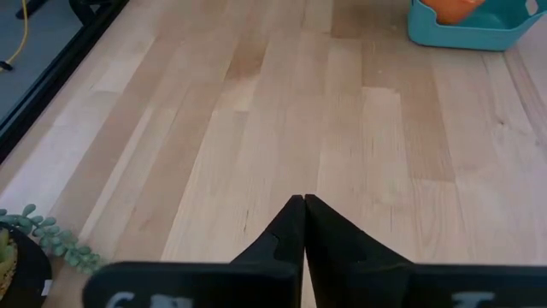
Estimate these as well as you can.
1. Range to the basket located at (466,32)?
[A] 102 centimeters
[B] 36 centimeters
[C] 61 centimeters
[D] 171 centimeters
[B] 36 centimeters
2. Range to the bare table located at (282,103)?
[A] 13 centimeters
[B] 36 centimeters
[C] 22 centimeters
[B] 36 centimeters
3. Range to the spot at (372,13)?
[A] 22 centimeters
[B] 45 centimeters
[B] 45 centimeters
